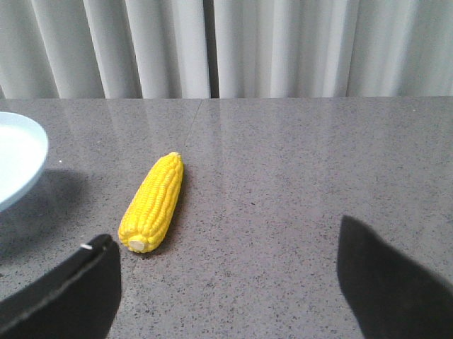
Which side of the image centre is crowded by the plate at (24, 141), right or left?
left
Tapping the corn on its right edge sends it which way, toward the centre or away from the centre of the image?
away from the centre
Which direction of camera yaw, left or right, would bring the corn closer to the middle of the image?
left
